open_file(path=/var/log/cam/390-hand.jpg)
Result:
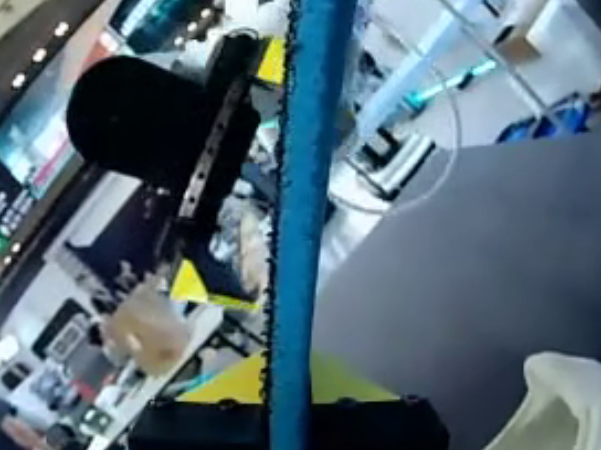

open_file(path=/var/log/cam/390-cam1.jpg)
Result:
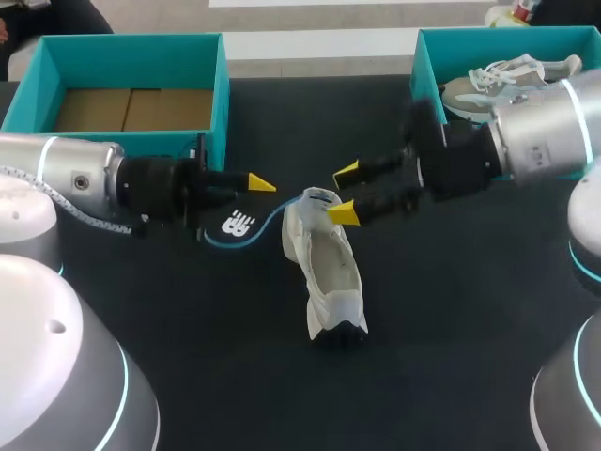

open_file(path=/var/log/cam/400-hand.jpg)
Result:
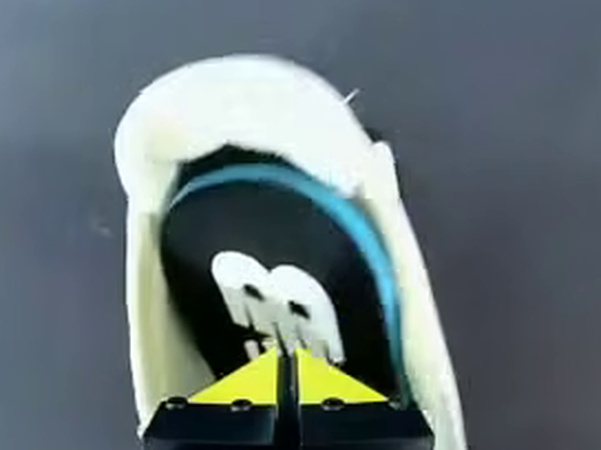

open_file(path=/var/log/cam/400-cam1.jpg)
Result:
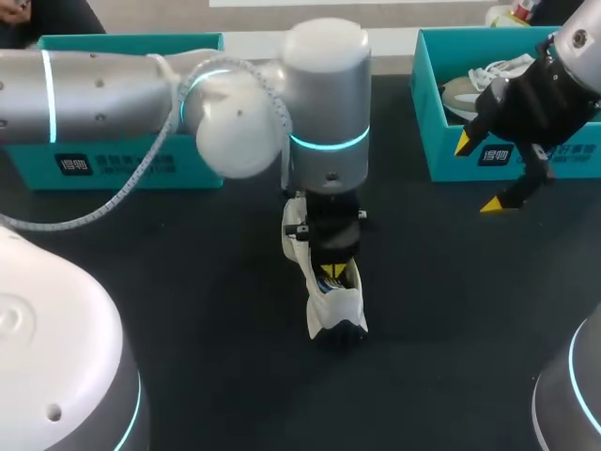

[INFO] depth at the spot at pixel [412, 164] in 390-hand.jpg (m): 3.17
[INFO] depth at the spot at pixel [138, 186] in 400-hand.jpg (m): 0.11
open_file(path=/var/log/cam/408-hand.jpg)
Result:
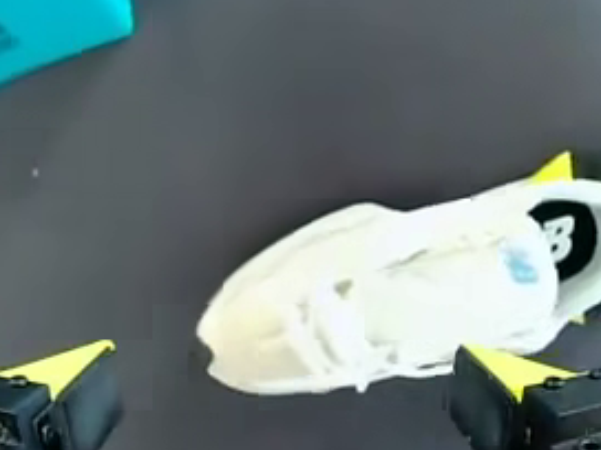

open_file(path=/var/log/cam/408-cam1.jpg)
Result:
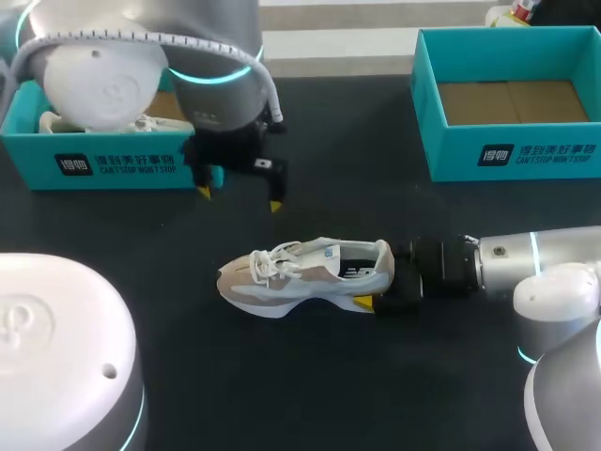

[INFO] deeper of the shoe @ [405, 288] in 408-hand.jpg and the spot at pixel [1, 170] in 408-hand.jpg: spot at pixel [1, 170] in 408-hand.jpg
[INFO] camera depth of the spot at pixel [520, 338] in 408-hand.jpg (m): 0.23
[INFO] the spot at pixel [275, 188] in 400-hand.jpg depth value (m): 0.10
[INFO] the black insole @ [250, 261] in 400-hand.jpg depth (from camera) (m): 0.11
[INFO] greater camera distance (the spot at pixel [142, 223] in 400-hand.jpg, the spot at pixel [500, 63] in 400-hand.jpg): spot at pixel [500, 63] in 400-hand.jpg
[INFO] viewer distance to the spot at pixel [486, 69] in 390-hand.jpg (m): 3.71
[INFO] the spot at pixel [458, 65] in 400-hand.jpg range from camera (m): 0.19
